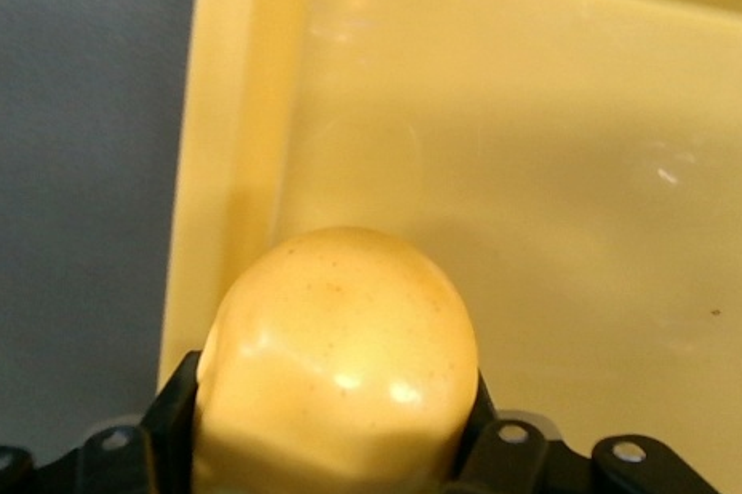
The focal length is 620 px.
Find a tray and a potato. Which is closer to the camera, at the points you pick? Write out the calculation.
Tray: at (525, 183), depth ≈ 19.2 cm
Potato: at (336, 365), depth ≈ 11.6 cm
Depths: 11.6 < 19.2
Closer to the camera: potato
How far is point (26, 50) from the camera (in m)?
0.185
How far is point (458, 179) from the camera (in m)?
0.191
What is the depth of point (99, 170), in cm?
19.6
